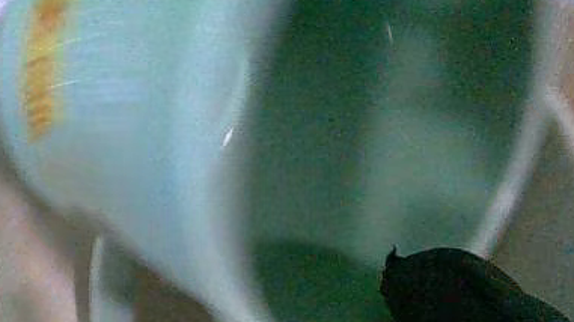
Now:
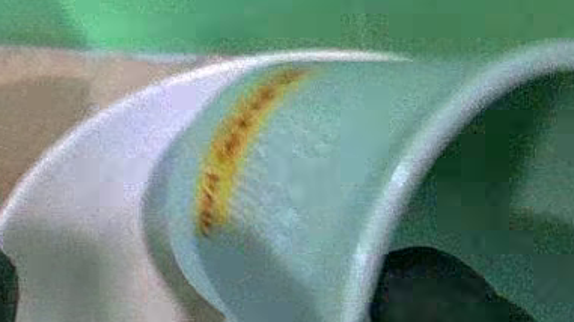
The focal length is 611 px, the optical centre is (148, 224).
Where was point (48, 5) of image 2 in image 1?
out of view
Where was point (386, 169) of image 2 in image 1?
moved
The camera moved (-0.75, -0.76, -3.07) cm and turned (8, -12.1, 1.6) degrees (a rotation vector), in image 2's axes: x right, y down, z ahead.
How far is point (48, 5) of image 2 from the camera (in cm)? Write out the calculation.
Same point in image 1: out of view, so can't triangulate
Depth ≈ 30.7 cm
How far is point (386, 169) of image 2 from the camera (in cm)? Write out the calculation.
Same point in image 1: it moved, so can't triangulate
Depth ≈ 9.1 cm
